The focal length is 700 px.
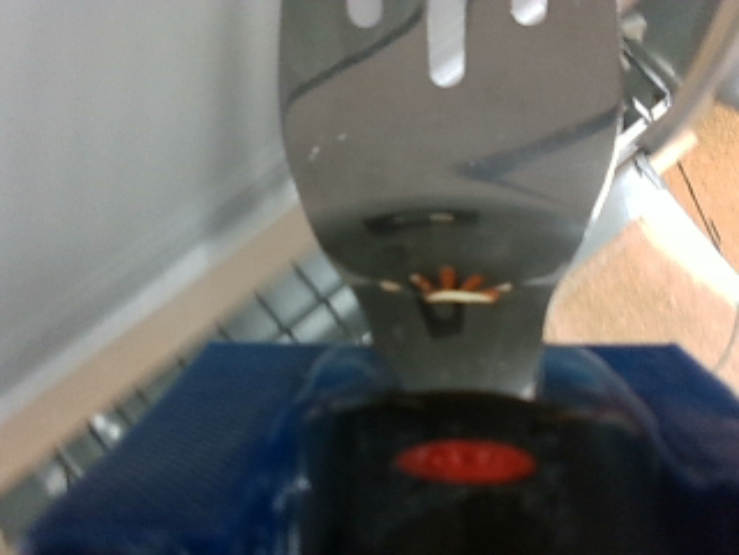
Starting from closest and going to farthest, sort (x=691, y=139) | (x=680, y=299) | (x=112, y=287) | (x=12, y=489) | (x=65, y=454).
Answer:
(x=112, y=287)
(x=12, y=489)
(x=65, y=454)
(x=691, y=139)
(x=680, y=299)

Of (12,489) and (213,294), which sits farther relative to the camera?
(12,489)

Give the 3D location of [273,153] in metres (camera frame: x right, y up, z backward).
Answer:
(-0.024, 0.027, -0.155)

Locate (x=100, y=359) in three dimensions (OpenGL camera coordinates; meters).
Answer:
(-0.059, -0.018, -0.150)

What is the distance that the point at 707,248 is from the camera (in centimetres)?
40.8

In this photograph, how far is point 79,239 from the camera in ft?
0.489

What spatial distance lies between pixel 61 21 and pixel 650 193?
0.901 feet

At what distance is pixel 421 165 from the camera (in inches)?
4.01

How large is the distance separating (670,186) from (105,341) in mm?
360

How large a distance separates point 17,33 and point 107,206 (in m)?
0.046

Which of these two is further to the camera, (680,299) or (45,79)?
(680,299)

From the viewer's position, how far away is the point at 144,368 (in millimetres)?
163

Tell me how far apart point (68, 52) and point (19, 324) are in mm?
61

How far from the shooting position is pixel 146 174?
0.153 m

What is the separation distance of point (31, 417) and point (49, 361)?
0.047 ft

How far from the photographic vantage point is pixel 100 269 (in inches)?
5.83

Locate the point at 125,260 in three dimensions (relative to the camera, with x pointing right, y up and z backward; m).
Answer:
(-0.054, 0.003, -0.149)

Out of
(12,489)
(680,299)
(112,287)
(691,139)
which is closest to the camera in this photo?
(112,287)

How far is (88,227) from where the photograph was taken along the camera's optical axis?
0.491 ft

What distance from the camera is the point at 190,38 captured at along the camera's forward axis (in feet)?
0.522

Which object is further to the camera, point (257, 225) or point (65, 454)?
point (65, 454)

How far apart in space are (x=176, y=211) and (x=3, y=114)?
44 millimetres

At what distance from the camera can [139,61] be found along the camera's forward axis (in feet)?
0.517
